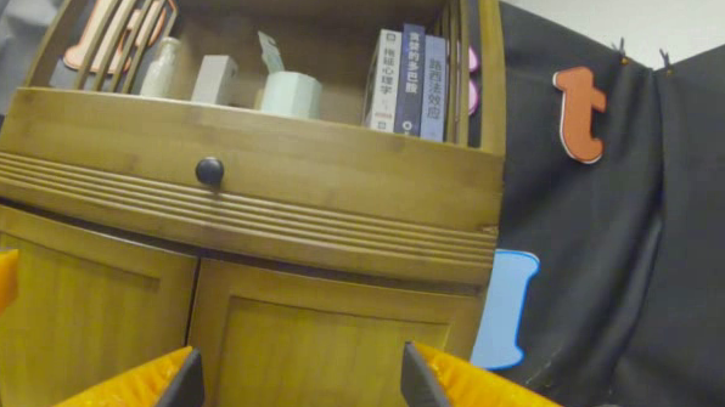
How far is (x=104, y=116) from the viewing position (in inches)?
13.40

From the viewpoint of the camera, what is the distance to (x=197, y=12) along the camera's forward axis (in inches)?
34.00

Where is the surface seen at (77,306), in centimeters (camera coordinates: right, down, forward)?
(-28.4, 12.5, 30.8)

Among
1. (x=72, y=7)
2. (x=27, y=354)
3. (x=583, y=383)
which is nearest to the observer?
(x=27, y=354)

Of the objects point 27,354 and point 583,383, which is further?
point 583,383

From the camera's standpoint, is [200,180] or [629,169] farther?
[629,169]

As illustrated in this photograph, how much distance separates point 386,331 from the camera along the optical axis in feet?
1.16

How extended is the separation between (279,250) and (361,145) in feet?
0.45

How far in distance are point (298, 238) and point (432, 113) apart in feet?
1.23

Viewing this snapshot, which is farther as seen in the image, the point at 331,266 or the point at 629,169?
the point at 629,169

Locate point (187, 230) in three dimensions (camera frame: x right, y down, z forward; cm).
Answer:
(-15.8, 2.9, 33.1)

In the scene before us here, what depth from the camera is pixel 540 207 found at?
86.8 cm

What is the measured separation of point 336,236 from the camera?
35.0 cm

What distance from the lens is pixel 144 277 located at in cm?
32.4

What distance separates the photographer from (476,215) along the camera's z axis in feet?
1.23

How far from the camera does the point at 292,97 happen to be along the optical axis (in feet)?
1.68

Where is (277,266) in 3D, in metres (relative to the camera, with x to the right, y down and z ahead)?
(-0.076, 0.067, 0.348)

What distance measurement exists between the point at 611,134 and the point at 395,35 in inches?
27.59

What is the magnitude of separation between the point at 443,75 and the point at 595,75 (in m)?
0.70

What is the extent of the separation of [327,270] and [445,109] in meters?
0.40

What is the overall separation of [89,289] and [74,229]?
0.238 ft

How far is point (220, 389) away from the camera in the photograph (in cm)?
32.4

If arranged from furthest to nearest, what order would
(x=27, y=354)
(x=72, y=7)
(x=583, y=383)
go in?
(x=583, y=383), (x=72, y=7), (x=27, y=354)
